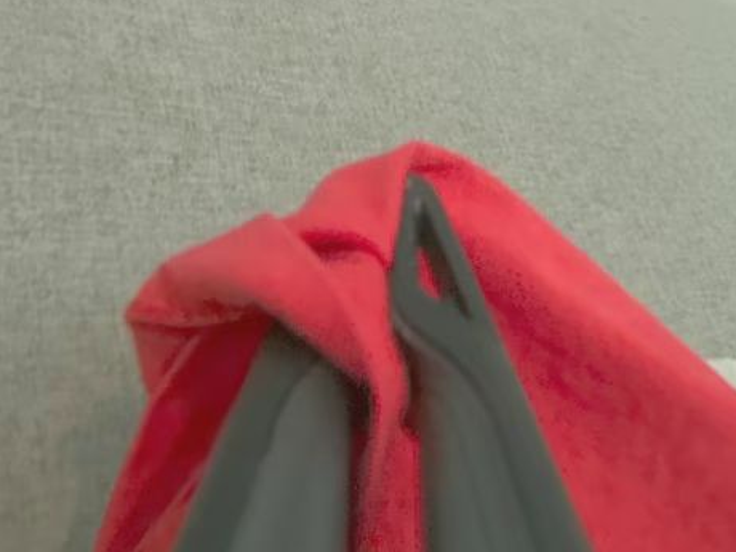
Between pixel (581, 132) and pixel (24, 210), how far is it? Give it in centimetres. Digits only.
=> 20.2
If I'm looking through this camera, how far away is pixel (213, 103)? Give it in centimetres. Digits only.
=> 19.6
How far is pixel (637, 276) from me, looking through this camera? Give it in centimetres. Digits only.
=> 26.4
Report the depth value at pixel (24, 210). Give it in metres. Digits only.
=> 0.158
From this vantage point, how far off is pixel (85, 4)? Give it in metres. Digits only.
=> 0.188
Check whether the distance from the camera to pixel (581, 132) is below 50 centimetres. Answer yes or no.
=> Yes.
